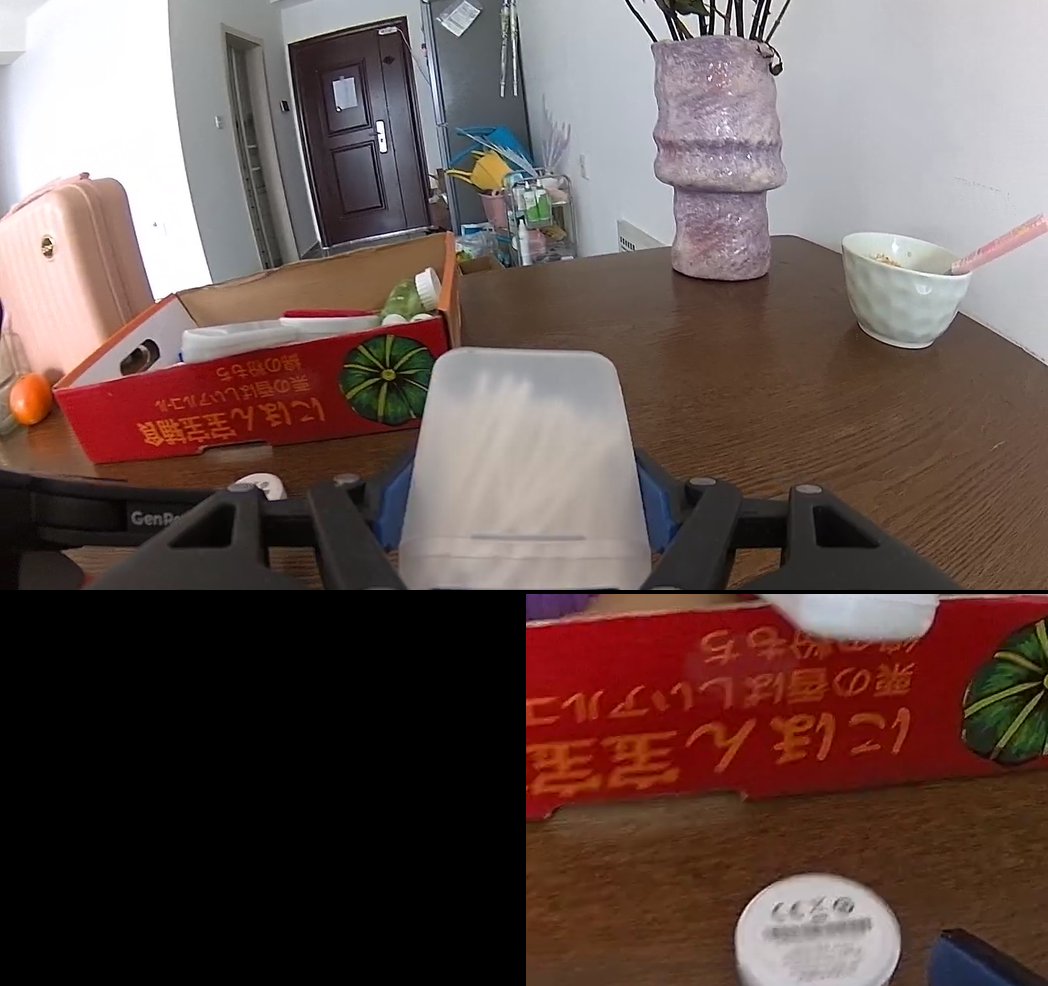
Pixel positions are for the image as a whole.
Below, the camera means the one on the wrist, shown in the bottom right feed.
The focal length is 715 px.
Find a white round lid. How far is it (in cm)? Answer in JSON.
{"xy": [817, 948], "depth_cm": 16.7}
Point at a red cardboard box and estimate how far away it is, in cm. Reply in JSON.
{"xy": [617, 737], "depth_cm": 19.4}
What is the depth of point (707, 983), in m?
0.171
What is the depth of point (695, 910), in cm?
18.9
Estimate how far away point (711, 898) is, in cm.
19.2
